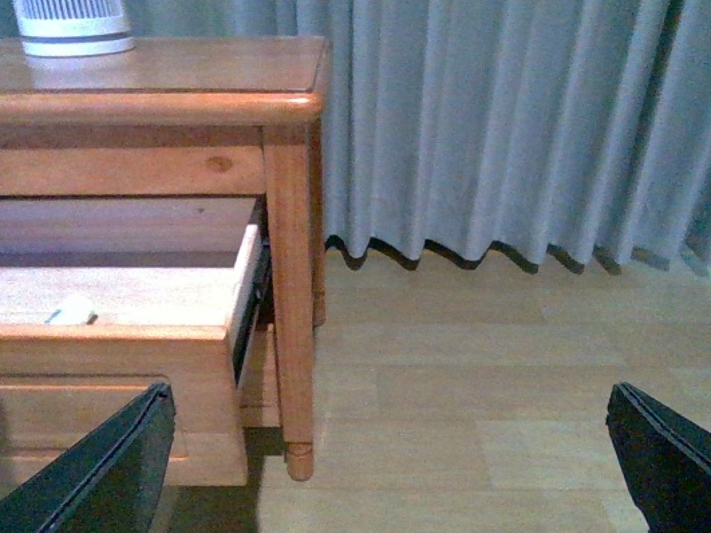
Operator: How far back from the spot at pixel (180,181) is the spot at pixel (402,501) along the optical axis?
Robot: About 214 millimetres.
Operator: Which has the lower depth value, the spot at pixel (356,438) or the spot at pixel (392,522)?
Robot: The spot at pixel (392,522).
Operator: In this picture, how far from the camera is the spot at pixel (621,157)?
Robot: About 1131 millimetres.
Operator: Which object, the spot at pixel (308,422) or the spot at pixel (449,351), has more distance to the camera?
Robot: The spot at pixel (449,351).
Operator: how far is it the spot at pixel (356,438) to the spot at pixel (449,351)
Robot: About 277 millimetres.
Operator: What is the distance between the spot at pixel (621,157) and the spot at pixel (180,181), measured point to point?
Robot: About 983 millimetres.
